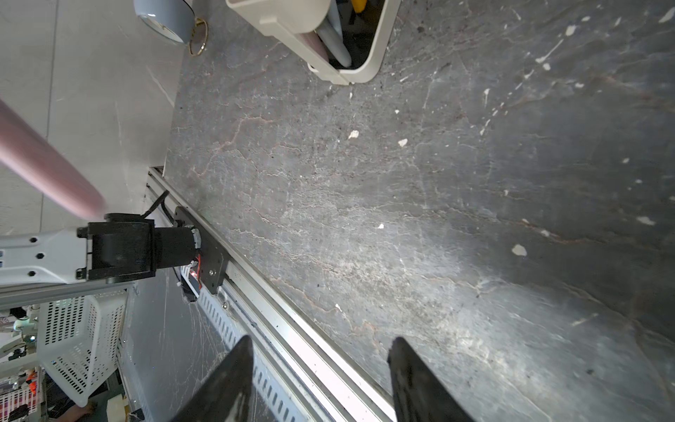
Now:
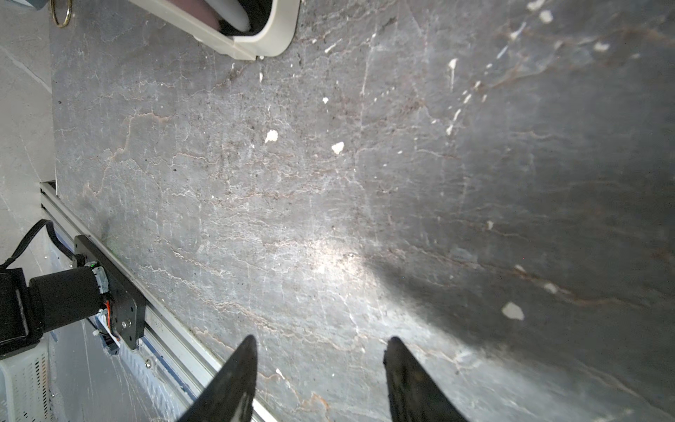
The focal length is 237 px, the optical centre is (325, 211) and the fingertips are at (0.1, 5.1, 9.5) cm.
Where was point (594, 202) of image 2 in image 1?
[573, 177]
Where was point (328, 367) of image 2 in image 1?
[379, 299]
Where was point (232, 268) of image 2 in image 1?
[309, 228]
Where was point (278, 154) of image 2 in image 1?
[357, 147]
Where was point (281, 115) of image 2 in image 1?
[363, 120]
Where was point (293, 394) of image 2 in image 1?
[347, 323]
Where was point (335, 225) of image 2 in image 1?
[395, 195]
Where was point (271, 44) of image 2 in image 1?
[363, 75]
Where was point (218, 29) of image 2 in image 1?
[330, 64]
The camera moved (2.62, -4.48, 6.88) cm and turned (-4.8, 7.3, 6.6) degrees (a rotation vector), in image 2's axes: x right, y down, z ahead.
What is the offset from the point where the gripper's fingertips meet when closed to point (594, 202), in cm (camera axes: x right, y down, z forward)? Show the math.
In image 1: (573, 177)
Lens distortion: small
Corrected for the turn = (573, 177) rotated by (4.8, -7.3, -6.6) degrees = (515, 137)
Parallax in x = 515 - 594 = -79 px
Pixels from centre = 515 - 325 = 190 px
Depth = (focal length × move right - pixels from centre × move ahead) / parallax = (237 × 2.62 - 190 × 6.88) / (-79) = (620.94 - 1307.2) / (-79) = -686.26 / (-79) = 8.7 cm
Right of the camera = (x - centre x) × depth / focal length = (594 - 325) × 8.7 / 237 = 9.9 cm
Down from the camera = (y - centre y) × depth / focal length = (202 - 211) × 8.7 / 237 = -0.3 cm
From the fingertips = (right, down, depth) - fingertips = (9.9, -0.3, 8.7) - (0.1, 5.1, 9.5) = (9.8, -5.4, -0.8) cm
Would closing now pinch that exact spot? no
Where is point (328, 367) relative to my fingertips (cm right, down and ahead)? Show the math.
In image 1: (379, 299)
Lens distortion: small
Corrected for the turn = (379, 299) rotated by (4.8, -7.3, -6.6) degrees = (355, 271)
Parallax in y = 271 - 367 = -96 px
Pixels from centre = 271 - 211 = 60 px
Depth = (focal length × move down - pixels from centre × move ahead) / parallax = (237 × (-4.48) - 60 × 6.88) / (-96) = (-1061.76 - 412.8) / (-96) = -1474.56 / (-96) = 15.4 cm
Right of the camera ≈ 0.2 cm
Down from the camera ≈ 9.5 cm
From the fingertips = (right, down, depth) - fingertips = (0.2, 9.5, 15.4) - (0.1, 5.1, 9.5) = (0.1, 4.4, 5.9) cm
Would closing now pinch that exact spot? no
